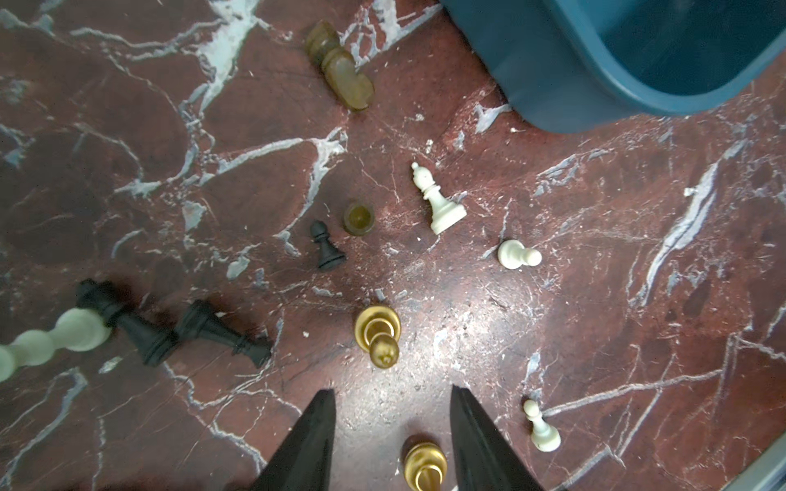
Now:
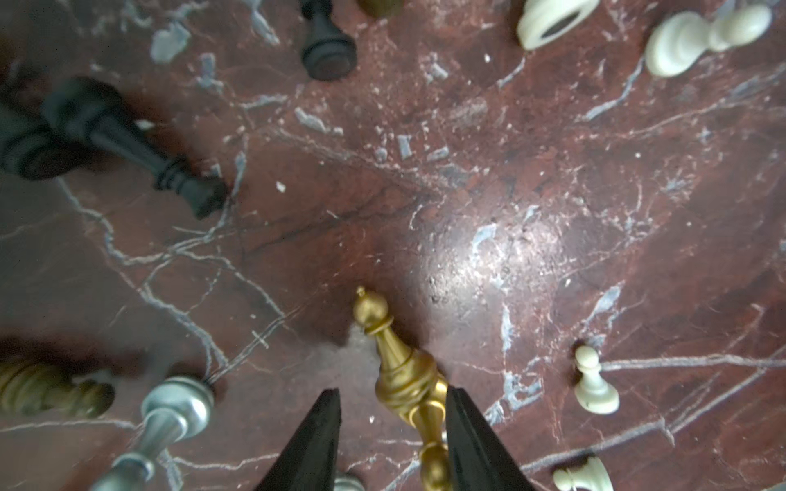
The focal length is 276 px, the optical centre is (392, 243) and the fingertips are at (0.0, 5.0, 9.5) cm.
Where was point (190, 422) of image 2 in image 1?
out of view
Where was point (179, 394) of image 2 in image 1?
out of view
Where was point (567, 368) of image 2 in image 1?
[523, 419]
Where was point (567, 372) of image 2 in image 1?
[524, 423]
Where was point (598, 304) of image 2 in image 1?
[528, 367]
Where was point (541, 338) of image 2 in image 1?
[498, 401]
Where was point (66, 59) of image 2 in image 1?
[176, 287]
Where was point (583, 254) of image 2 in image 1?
[507, 336]
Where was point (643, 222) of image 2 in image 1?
[538, 308]
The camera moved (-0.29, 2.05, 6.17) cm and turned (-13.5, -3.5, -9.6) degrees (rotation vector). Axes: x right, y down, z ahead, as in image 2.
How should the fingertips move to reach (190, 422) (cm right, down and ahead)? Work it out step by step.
Same point in image 1: out of view, so can't triangulate
Estimated depth ≈ 10.6 cm
Right of the camera ≈ -7.8 cm
Down from the camera ≈ 6.5 cm
Offset = (right, down, depth) - fingertips = (-7.8, 6.5, 10.6) - (0.0, 5.0, 9.5) = (-7.8, 1.5, 1.1) cm
Would the fingertips close on that exact spot? no
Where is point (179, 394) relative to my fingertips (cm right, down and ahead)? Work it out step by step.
Same point in image 1: out of view, so can't triangulate
Estimated depth ≈ 10.5 cm
Right of the camera ≈ -8.2 cm
Down from the camera ≈ 5.4 cm
Offset = (right, down, depth) - fingertips = (-8.2, 5.4, 10.5) - (0.0, 5.0, 9.5) = (-8.2, 0.4, 1.0) cm
Would the fingertips close on that exact spot? no
